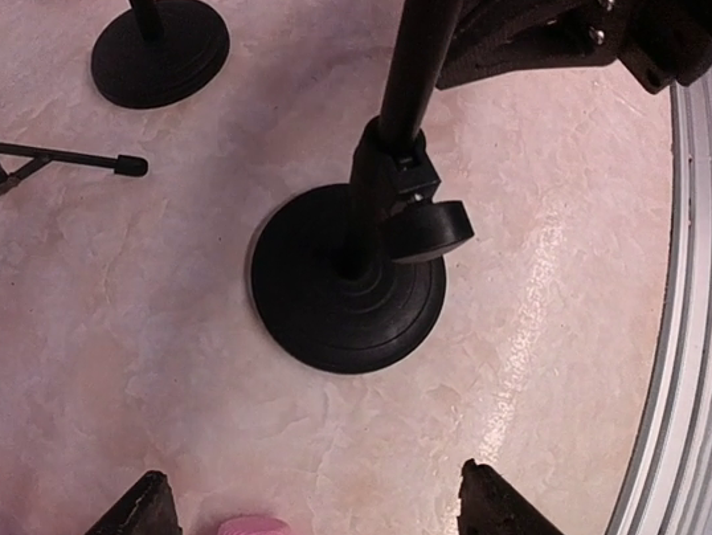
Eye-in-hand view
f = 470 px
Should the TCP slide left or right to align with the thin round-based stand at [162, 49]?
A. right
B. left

B.

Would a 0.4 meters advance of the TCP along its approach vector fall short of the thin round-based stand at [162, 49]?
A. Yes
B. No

B.

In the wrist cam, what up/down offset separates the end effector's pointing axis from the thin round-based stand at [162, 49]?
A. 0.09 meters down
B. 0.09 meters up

B.

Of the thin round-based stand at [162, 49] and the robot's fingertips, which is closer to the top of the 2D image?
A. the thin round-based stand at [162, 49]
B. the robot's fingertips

A.

